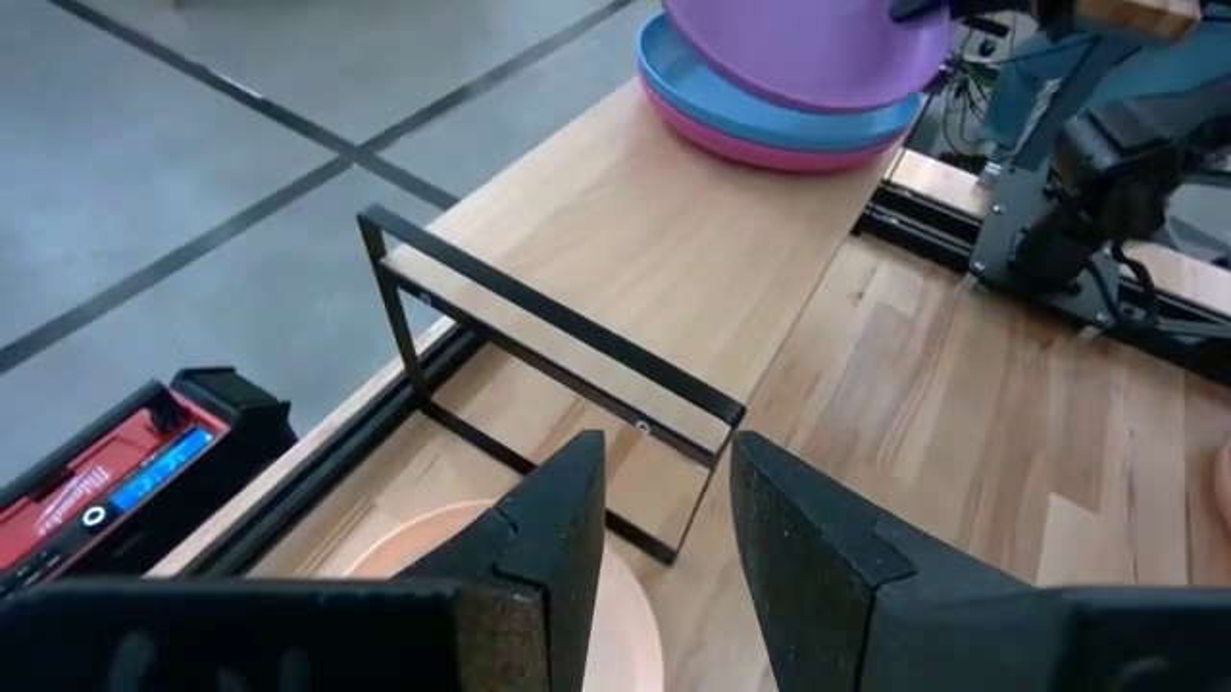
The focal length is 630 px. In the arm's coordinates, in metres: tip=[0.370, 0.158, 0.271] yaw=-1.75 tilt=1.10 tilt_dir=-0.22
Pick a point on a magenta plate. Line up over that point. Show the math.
Magenta plate: at (770, 150)
Spot straight below the gripper: below the image
Gap right in the image ≈ 0.089 m
Gap up in the image ≈ 0.290 m
Image right, in the arm's axes = (cos(yaw), sin(yaw)) = (cos(-1.75), sin(-1.75)) = (-0.178, -0.984)
Image up, in the arm's axes = (-sin(yaw), cos(yaw)) = (0.984, -0.178)
Move = gap right × image right + gap up × image up = 0.089 × (-0.178, -0.984) + 0.290 × (0.984, -0.178) = (0.270, -0.139) m
Target = tip + move = (0.370, 0.158) + (0.270, -0.139) = (0.640, 0.019) m
Length of the move = √(0.270² + (-0.139)²) = 0.304 m
Lined up already (within 0.02 m)? 0.304 ≥ 0.02, so no
